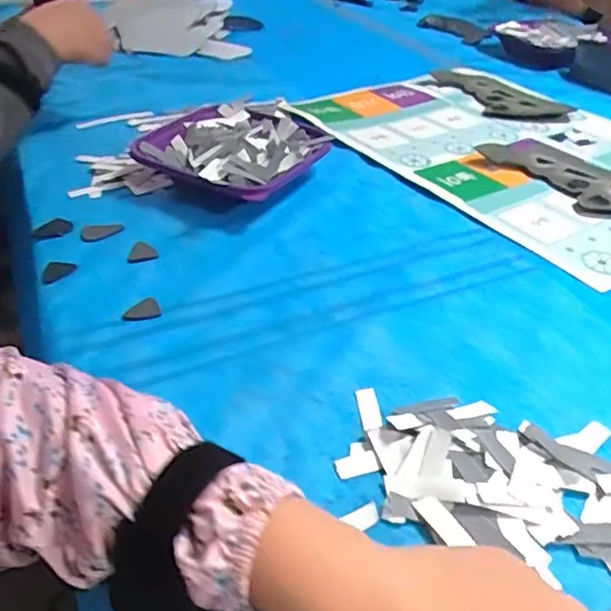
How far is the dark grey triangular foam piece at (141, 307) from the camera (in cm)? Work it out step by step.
Edges: (122, 316), (161, 311)
True size ≈ 3.2 cm
Apparent size = √((161 - 122)² + (316 - 311)²) = 39 px
Focal length ≈ 610 px
Distance from the camera = focal length · true size / apparent size = 610 · 3.2 / 39 = 50.1 cm
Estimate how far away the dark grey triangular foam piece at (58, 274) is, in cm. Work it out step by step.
Edges: (41, 281), (75, 264)
True size ≈ 3.2 cm
Apparent size = √((75 - 41)² + (281 - 264)²) = 38 px
Distance from the camera = focal length · true size / apparent size = 610 · 3.2 / 38 = 51.4 cm
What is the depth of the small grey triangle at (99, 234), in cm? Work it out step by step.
Edges: (79, 235), (123, 229)
True size ≈ 4.0 cm
Apparent size = √((123 - 79)² + (235 - 229)²) = 44 px
Distance from the camera = focal length · true size / apparent size = 610 · 4.0 / 44 = 55.5 cm
